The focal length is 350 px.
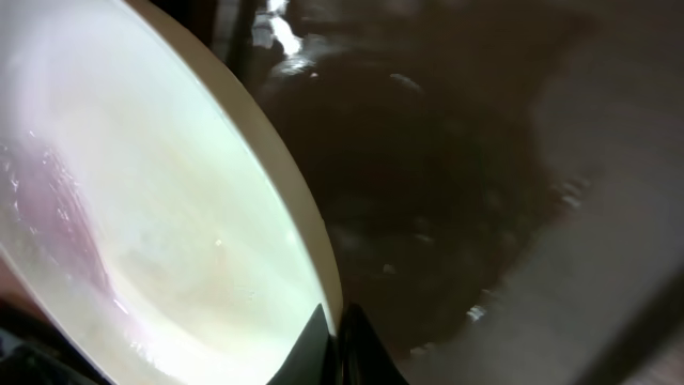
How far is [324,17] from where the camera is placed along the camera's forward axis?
20.2cm

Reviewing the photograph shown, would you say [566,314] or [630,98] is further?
[566,314]

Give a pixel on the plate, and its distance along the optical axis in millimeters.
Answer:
(140, 215), 124 millimeters

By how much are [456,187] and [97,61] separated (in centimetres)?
18.1

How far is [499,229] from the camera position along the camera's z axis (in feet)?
0.678

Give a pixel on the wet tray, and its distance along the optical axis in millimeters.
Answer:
(481, 140), 196 millimeters

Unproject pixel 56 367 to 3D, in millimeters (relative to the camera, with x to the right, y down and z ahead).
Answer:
(-279, 174, 339)

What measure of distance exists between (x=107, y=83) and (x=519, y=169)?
196 millimetres

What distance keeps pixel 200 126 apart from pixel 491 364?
0.237 m

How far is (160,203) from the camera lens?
0.390ft

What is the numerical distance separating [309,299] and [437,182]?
0.428ft

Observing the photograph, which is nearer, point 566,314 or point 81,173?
point 81,173

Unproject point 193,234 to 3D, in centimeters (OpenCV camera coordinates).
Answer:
(-4.9, 1.5, 11.8)

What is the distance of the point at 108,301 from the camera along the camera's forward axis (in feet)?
0.476

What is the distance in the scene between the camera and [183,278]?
126 mm

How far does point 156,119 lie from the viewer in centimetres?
10.6

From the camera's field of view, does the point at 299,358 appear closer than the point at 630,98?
Yes

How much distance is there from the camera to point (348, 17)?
0.652 ft

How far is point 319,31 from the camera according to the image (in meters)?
0.205
